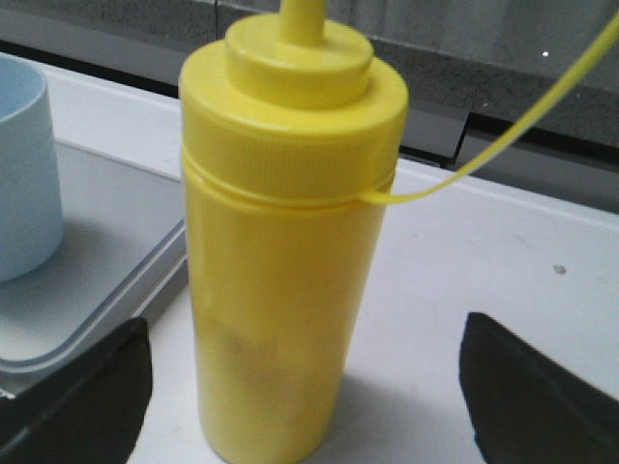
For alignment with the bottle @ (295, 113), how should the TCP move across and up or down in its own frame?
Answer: It's 0.6 centimeters left and 5.6 centimeters up in the gripper's frame.
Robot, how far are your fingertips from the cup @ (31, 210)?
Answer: That's about 15.6 centimeters.
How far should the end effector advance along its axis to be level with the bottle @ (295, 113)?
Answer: Around 1.1 centimeters to go.
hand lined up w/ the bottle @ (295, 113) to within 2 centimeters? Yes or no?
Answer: no
